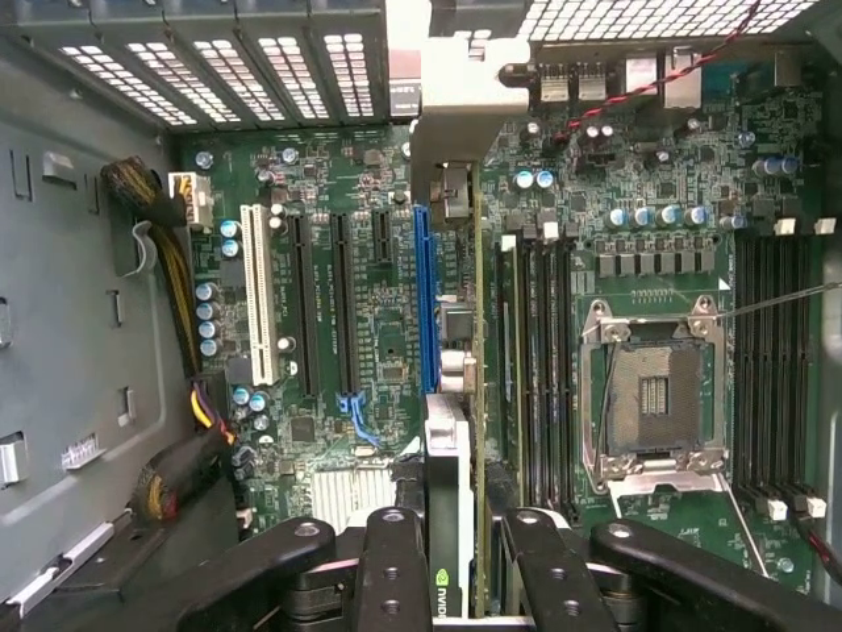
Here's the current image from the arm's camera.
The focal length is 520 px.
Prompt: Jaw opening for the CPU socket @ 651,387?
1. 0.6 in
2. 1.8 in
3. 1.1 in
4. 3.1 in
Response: 4. 3.1 in

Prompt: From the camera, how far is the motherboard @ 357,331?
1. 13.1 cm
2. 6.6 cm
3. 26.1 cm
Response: 3. 26.1 cm

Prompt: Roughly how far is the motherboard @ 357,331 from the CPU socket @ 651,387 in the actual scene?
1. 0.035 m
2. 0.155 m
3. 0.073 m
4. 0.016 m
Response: 2. 0.155 m

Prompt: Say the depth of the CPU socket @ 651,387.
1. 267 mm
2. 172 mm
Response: 1. 267 mm

